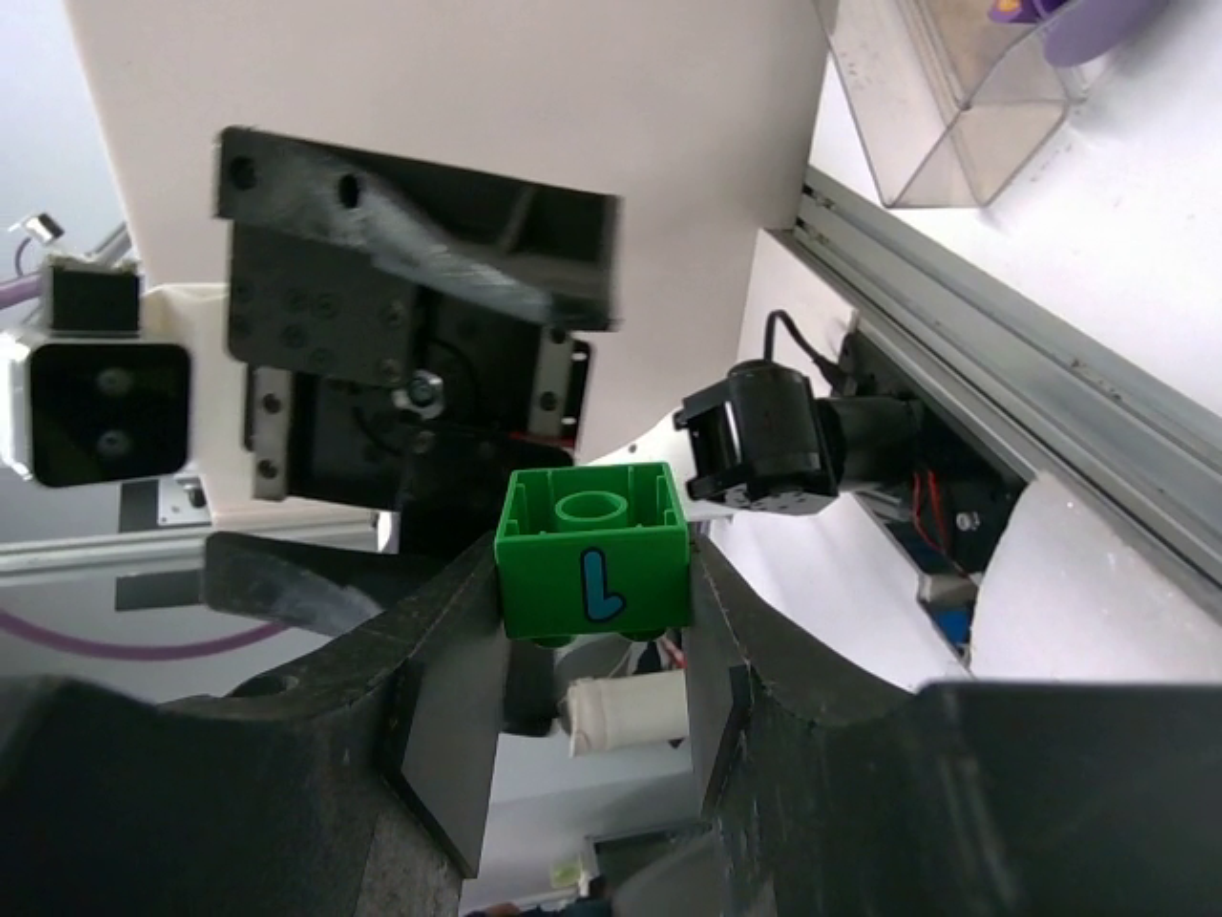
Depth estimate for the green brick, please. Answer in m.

0.121 m

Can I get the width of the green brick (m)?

0.031 m

